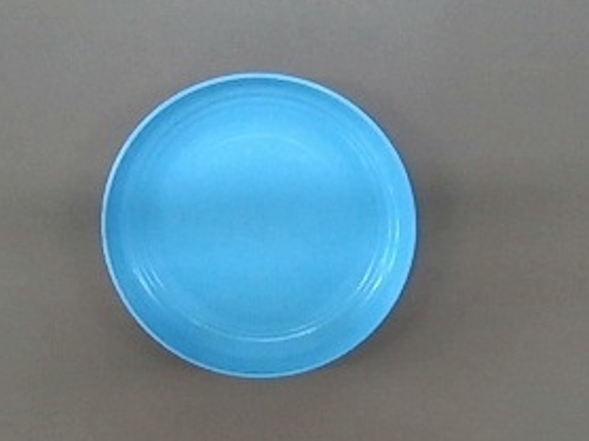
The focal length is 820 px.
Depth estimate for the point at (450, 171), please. 53.1 centimeters or so.
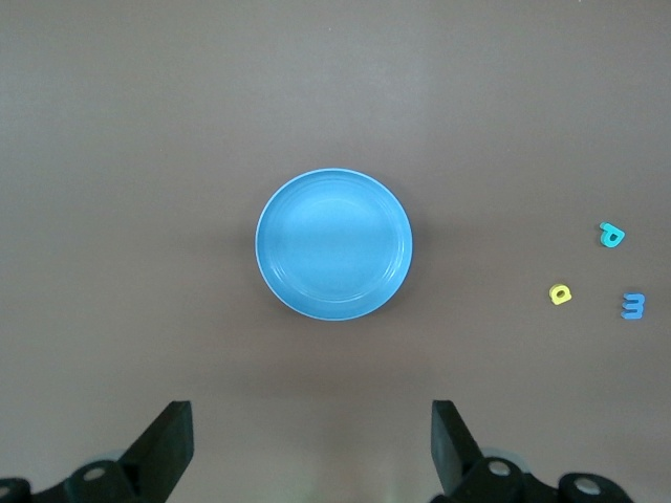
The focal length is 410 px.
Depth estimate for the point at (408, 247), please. 51.1 centimeters or so.
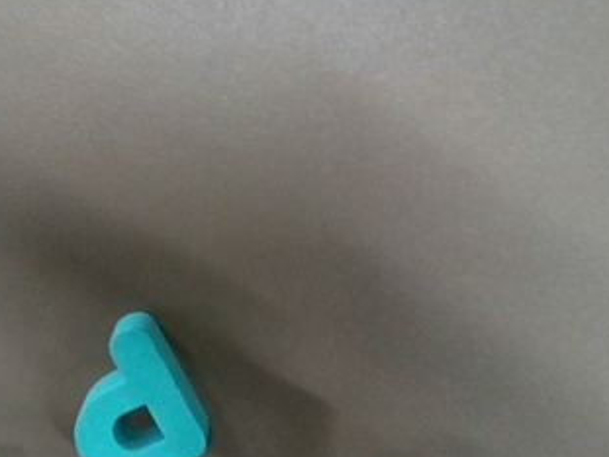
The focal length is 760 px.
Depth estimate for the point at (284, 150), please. 15.0 centimeters or so.
